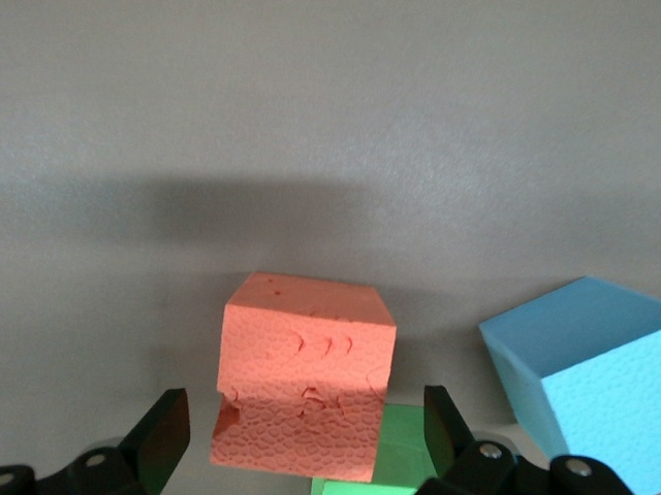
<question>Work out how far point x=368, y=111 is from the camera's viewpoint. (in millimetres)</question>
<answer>179 mm.</answer>
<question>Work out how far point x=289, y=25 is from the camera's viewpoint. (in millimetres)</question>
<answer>173 mm.</answer>
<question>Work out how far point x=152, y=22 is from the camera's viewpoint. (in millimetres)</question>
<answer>172 mm.</answer>
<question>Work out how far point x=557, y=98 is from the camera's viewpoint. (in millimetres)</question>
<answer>180 mm.</answer>
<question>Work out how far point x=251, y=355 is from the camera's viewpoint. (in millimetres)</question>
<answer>133 mm.</answer>
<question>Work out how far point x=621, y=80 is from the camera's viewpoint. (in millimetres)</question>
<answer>180 mm.</answer>
